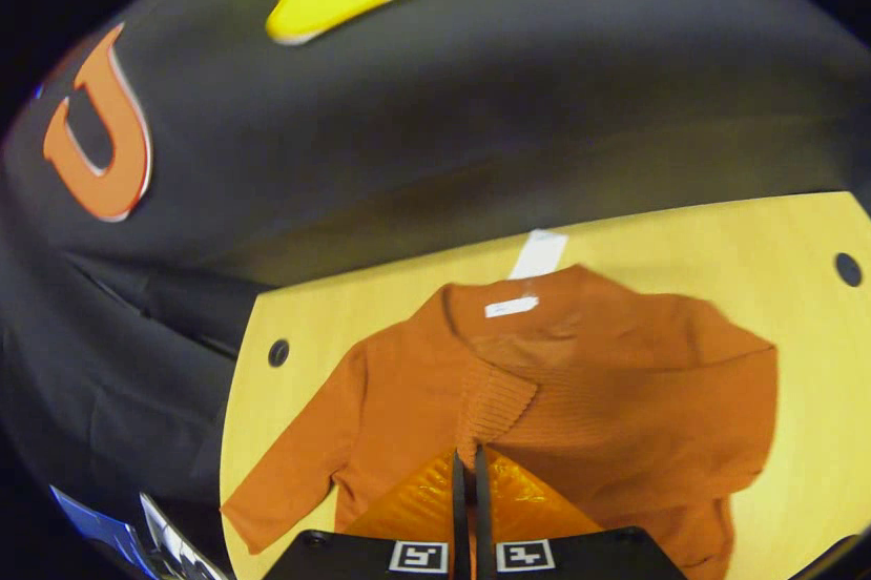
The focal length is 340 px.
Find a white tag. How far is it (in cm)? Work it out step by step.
Location: (512, 307)
Opposite edges: (484, 312), (537, 301)
Size in the image = √((537 - 484)² + (312 - 301)²) = 54 px
True size ≈ 6.2 cm
Distance = focal length × true size / size in the image = 340 × 6.2 / 54 = 39.0 cm
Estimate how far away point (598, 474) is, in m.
0.22
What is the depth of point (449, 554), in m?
0.06
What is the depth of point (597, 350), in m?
0.31
